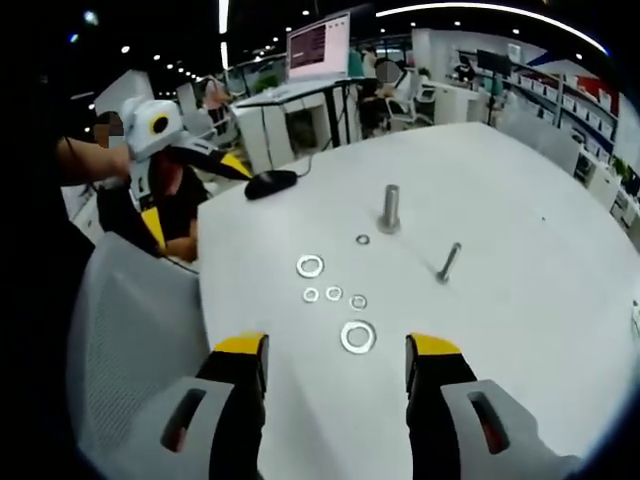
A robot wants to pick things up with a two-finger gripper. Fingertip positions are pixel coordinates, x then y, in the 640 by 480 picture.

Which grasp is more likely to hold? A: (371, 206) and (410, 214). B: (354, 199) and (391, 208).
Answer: A

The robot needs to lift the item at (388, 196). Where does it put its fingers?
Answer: [[378, 208], [403, 208]]

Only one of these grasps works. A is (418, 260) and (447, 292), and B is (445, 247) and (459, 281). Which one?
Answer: B

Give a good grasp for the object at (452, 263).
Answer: [[427, 266], [469, 262]]

